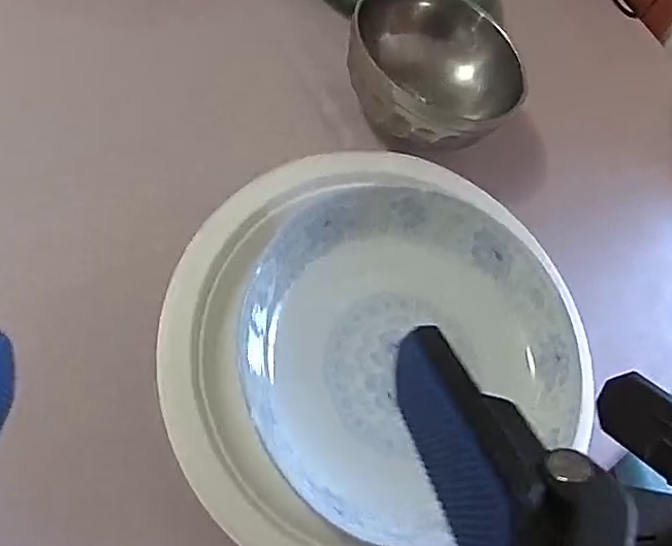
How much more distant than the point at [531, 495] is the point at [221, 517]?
Approx. 160 millimetres.
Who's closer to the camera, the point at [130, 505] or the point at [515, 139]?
The point at [130, 505].
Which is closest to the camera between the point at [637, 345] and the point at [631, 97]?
The point at [637, 345].
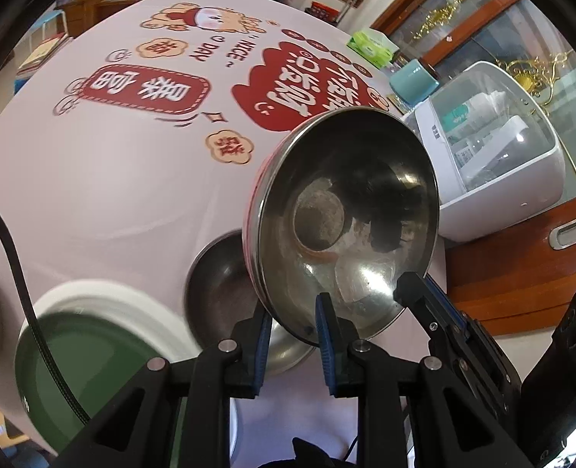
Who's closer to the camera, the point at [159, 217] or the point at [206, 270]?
The point at [206, 270].
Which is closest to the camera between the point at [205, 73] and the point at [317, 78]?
The point at [205, 73].
